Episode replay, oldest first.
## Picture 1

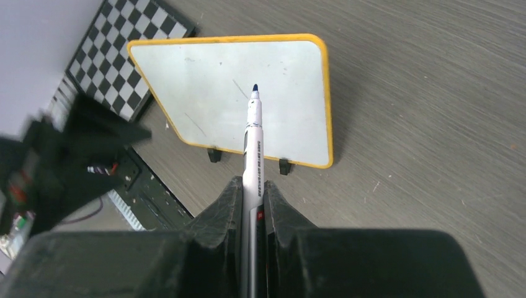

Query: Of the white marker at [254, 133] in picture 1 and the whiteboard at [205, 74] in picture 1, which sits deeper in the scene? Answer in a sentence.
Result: Of the white marker at [254, 133] in picture 1 and the whiteboard at [205, 74] in picture 1, the one with the larger depth is the whiteboard.
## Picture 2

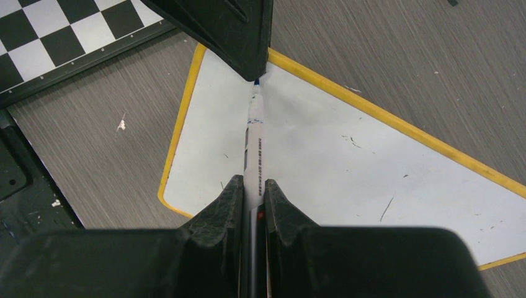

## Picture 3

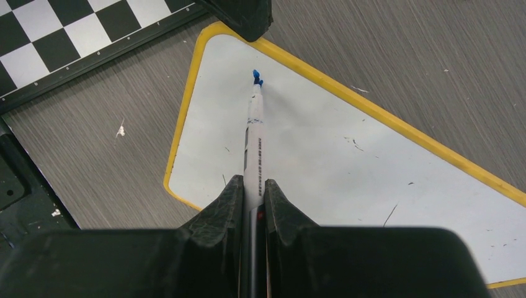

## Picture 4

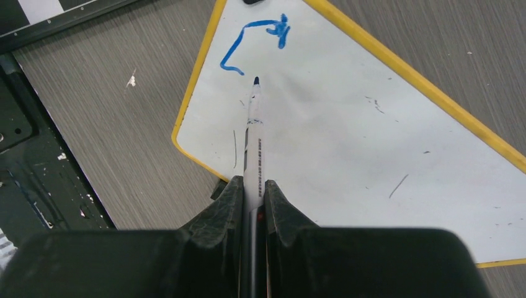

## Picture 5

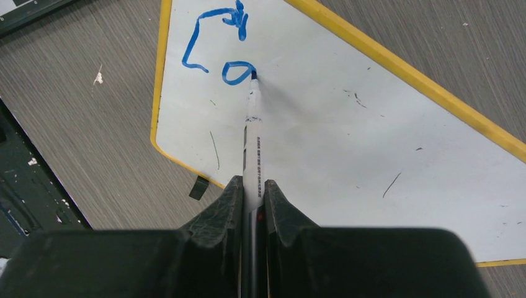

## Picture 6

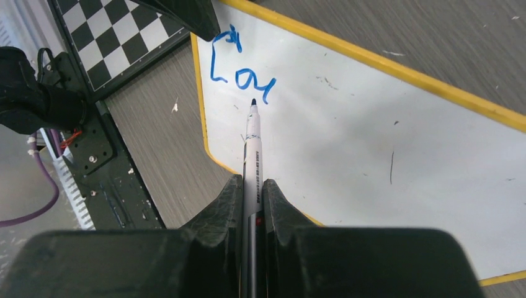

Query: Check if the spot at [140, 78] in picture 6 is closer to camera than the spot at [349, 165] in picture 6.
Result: no
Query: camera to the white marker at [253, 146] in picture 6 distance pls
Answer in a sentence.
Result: In camera coordinates, the white marker at [253, 146] in picture 6 has a depth of 14.6 centimetres.
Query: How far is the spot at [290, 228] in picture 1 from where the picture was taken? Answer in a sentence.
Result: Seen from the camera, the spot at [290, 228] in picture 1 lies at a depth of 8.1 centimetres.
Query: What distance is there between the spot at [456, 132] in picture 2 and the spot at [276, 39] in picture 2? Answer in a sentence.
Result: Taking depth into account, the spot at [456, 132] in picture 2 and the spot at [276, 39] in picture 2 are 27.8 centimetres apart.
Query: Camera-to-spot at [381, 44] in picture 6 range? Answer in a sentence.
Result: In camera coordinates, the spot at [381, 44] in picture 6 has a depth of 31.9 centimetres.
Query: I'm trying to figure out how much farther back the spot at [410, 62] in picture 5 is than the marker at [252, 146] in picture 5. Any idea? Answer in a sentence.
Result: From the viewpoint, the spot at [410, 62] in picture 5 is farther than the marker at [252, 146] in picture 5 by approximately 17.7 centimetres.
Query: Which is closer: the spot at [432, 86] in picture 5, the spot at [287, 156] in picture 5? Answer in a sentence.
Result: Measured from the camera, the closer of the spot at [432, 86] in picture 5 and the spot at [287, 156] in picture 5 is the spot at [432, 86] in picture 5.
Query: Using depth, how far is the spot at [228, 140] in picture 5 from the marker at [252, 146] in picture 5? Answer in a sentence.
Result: As the crow flies, the spot at [228, 140] in picture 5 to the marker at [252, 146] in picture 5 is 8.7 centimetres.
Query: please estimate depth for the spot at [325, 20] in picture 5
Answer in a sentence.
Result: The spot at [325, 20] in picture 5 lies at roughly 11.7 centimetres from the camera.
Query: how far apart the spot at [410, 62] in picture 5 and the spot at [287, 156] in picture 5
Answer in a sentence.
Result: The distance from the spot at [410, 62] in picture 5 to the spot at [287, 156] in picture 5 is 21.5 centimetres.
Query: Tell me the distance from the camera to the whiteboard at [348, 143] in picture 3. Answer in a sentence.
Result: From the lens, the whiteboard at [348, 143] in picture 3 is about 17.0 centimetres away.
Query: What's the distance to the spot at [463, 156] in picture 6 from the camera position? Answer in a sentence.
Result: From where the picture was taken, the spot at [463, 156] in picture 6 is about 15.4 centimetres away.
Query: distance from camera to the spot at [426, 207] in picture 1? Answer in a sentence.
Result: The estimated depth of the spot at [426, 207] in picture 1 from the camera is 37.6 centimetres.
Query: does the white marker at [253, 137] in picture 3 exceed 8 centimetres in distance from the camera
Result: yes
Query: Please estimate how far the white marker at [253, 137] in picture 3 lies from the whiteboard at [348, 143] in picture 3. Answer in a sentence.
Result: A straight line from the white marker at [253, 137] in picture 3 to the whiteboard at [348, 143] in picture 3 would be 6.8 centimetres long.
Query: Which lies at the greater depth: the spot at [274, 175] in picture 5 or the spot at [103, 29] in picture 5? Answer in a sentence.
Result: Of the spot at [274, 175] in picture 5 and the spot at [103, 29] in picture 5, the more remote from the camera is the spot at [103, 29] in picture 5.
